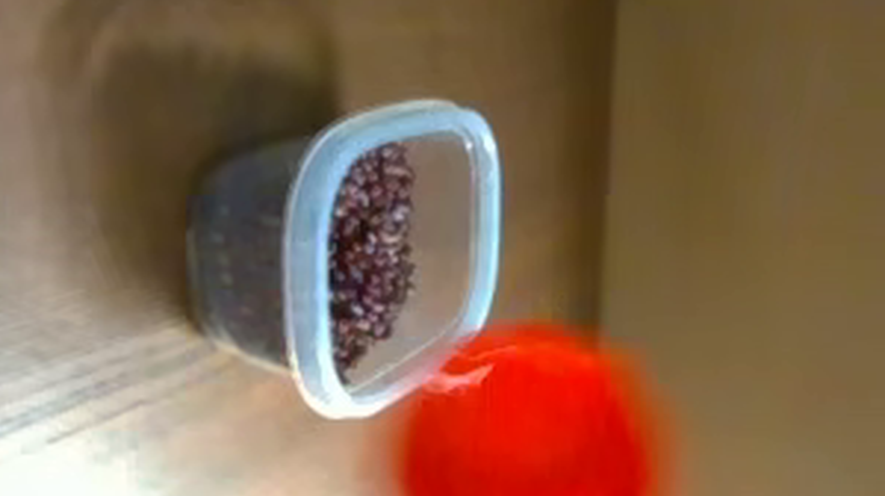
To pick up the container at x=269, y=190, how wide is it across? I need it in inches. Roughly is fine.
Close to 4 inches.
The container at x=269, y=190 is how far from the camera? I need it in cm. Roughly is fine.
I'd estimate 36 centimetres.
